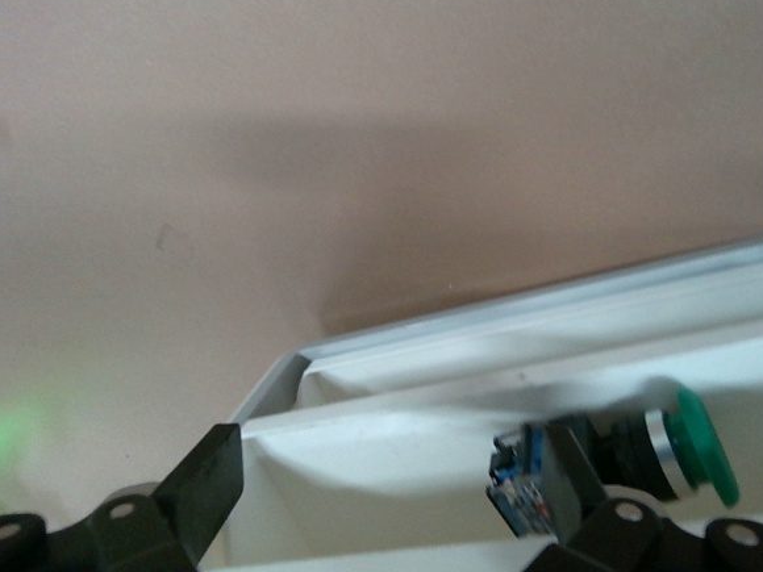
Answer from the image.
The drawer located at <551, 322> lies roughly 11.6cm from the fingertips.
The green-capped button located at <617, 460> lies roughly 7.5cm from the fingertips.
